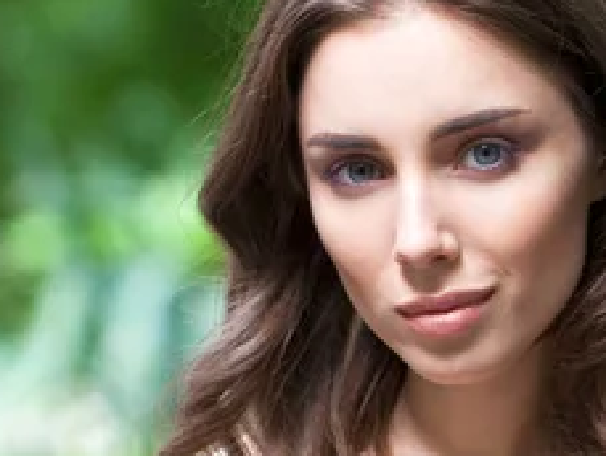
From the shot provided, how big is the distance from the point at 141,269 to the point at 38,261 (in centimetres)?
73

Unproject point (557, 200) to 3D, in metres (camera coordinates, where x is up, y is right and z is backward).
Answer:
(0.02, 0.15, -1.26)

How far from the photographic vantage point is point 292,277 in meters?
1.44

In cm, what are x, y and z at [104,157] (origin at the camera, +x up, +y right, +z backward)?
(27, -77, -828)

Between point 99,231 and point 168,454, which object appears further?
point 99,231

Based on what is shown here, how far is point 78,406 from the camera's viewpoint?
819 cm

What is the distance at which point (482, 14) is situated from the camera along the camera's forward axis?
49.1 inches

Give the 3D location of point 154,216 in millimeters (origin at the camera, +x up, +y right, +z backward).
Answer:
(49, -613, -8806)

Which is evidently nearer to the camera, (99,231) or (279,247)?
(279,247)

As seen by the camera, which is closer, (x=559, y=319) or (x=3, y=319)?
(x=559, y=319)

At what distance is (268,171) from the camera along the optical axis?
1380 millimetres

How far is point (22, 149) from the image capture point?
27.1 ft

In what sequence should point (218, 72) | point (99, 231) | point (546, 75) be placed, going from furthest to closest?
point (99, 231) > point (218, 72) > point (546, 75)

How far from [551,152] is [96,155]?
704 cm

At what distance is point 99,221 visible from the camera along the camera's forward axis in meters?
8.80

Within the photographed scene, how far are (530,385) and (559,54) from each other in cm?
22

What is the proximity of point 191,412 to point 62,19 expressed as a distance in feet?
19.0

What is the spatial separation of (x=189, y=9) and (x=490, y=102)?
413 centimetres

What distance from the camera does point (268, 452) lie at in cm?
142

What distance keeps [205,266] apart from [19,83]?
616 centimetres

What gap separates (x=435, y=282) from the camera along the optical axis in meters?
1.25

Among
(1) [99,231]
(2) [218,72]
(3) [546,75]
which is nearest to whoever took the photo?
(3) [546,75]

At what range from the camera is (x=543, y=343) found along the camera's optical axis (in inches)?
53.1
